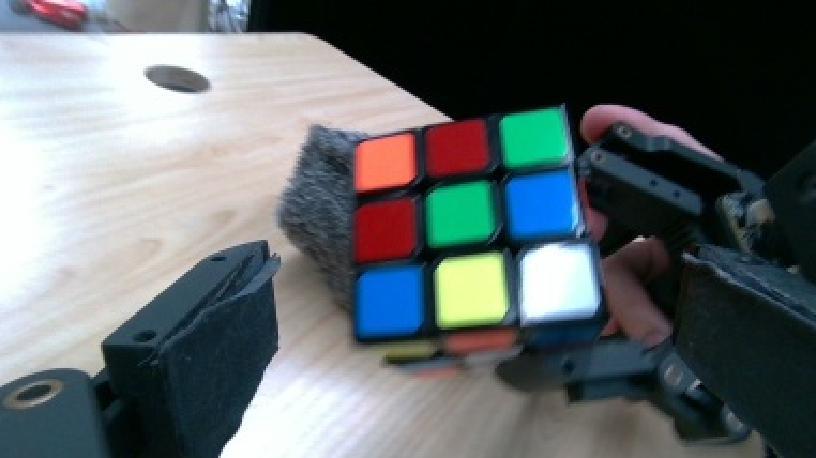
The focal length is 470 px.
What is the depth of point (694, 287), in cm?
9.2
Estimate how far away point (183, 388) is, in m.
0.066
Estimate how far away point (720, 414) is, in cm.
13.7
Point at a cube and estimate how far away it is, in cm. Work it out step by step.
Position in the image: (461, 227)
Edge pixels: (355, 262), (585, 224)
Apparent size = sqrt((585 - 355)^2 + (262 - 224)^2) = 233 px
Actual size ≈ 5.5 cm
Distance = focal length * actual size / apparent size = 470 * 5.5 / 233 = 11.1 cm
